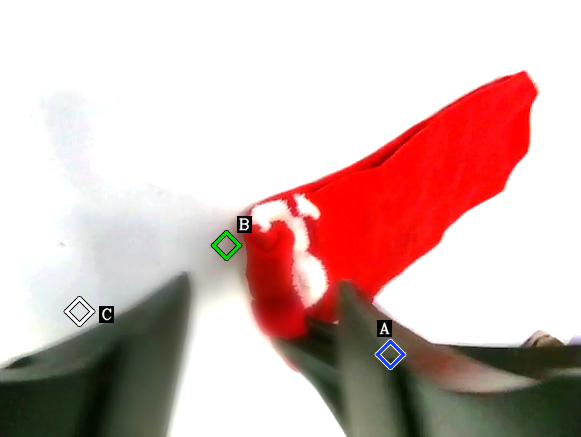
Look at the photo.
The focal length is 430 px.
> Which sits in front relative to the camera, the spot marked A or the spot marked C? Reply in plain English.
The spot marked A is closer.
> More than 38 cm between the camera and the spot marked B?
No.
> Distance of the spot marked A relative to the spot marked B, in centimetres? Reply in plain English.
Roughly 10.4 cm in a straight line.
